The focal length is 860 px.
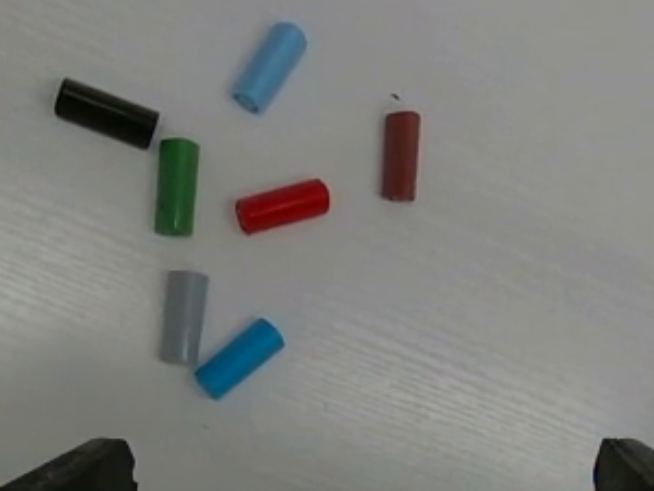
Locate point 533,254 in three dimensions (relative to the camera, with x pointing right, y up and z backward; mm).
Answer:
(80, -3, -326)

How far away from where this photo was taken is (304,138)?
11.99 inches

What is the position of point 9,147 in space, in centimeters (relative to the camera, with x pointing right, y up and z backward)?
(-9.7, 2.9, -27.6)

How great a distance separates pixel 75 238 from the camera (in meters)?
0.278

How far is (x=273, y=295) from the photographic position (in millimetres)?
295

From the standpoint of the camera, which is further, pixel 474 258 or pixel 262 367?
pixel 474 258

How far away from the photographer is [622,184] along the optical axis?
34.2cm

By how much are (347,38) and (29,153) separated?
0.115m

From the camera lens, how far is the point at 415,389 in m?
0.306

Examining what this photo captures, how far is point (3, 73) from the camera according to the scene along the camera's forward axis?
27.8cm

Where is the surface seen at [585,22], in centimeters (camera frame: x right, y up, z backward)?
(10.3, 8.8, -34.5)

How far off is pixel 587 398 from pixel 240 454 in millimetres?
139

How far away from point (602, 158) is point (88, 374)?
0.211 metres

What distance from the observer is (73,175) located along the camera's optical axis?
0.920ft

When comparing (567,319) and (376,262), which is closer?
(376,262)

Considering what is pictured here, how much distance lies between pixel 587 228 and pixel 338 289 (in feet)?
0.350

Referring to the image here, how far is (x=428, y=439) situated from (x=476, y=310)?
51 mm

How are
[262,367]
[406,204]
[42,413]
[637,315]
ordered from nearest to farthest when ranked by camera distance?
[42,413] < [262,367] < [406,204] < [637,315]

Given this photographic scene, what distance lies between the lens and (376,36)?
317mm

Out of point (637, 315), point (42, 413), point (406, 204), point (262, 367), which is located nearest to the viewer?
point (42, 413)

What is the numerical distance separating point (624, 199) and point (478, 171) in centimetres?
6.6

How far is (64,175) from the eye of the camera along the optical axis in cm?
28.0

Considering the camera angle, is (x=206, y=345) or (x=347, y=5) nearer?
(x=206, y=345)
